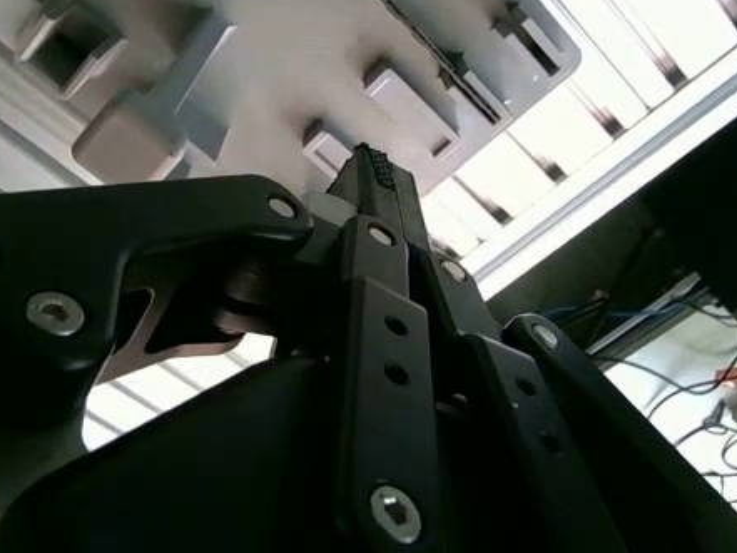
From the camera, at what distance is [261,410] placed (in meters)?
0.081

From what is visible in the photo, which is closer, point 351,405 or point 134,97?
point 351,405

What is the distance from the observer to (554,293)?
4.947 ft

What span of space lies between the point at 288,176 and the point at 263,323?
264 mm

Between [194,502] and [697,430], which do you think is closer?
[194,502]

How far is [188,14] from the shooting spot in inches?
12.52

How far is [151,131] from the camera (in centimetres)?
20.8

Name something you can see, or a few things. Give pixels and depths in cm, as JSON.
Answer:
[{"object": "ram", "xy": [408, 17], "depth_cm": 32.2}, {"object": "plate", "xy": [246, 17], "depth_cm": 32.0}]

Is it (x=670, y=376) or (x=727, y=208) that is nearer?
(x=727, y=208)

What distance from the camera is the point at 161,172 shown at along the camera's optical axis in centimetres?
21.7

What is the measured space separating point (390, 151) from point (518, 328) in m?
0.255

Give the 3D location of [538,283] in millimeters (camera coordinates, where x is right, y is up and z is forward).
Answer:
(376, -13, 1495)

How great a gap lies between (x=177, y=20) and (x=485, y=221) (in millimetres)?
208

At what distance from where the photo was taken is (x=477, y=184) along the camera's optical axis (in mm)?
387

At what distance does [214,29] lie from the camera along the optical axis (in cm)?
30.7

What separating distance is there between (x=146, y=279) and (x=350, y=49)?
0.263m

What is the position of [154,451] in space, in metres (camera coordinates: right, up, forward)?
(-0.022, -0.018, 0.069)

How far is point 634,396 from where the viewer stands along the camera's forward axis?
149.6cm
